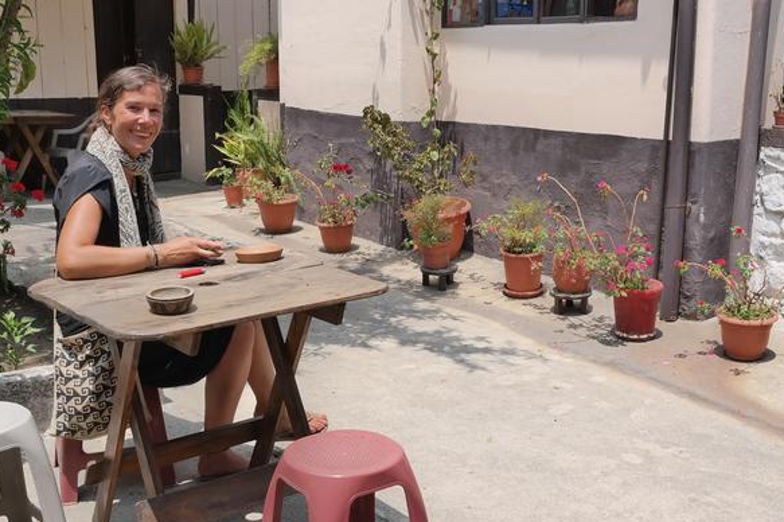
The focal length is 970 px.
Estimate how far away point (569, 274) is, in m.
6.236
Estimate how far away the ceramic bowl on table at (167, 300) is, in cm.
284.8
